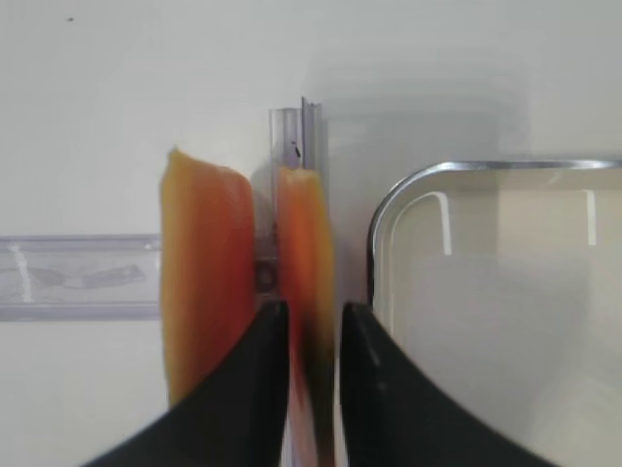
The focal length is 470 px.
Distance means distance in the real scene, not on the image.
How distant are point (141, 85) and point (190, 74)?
20 millimetres

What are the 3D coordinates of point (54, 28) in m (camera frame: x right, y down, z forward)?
(-0.100, -0.071, 0.187)

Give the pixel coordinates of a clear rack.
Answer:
(79, 286)

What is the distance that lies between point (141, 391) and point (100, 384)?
1.7cm

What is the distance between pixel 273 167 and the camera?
188 millimetres

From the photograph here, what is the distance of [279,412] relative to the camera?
0.099 m

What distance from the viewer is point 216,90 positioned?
18.7cm

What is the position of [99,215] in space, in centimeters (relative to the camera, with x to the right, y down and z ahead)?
(-8.5, 0.1, 19.2)

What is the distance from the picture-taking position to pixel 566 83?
0.181 metres

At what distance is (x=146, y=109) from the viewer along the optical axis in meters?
0.188

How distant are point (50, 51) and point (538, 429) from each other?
24.6 centimetres

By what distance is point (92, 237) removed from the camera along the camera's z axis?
0.632 feet

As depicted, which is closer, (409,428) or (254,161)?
(409,428)

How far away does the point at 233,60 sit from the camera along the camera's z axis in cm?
18.6

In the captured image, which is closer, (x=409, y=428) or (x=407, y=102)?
(x=409, y=428)

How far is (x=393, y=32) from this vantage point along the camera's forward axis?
0.183m

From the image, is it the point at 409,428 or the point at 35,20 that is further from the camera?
the point at 35,20

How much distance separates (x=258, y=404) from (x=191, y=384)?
1.22 inches
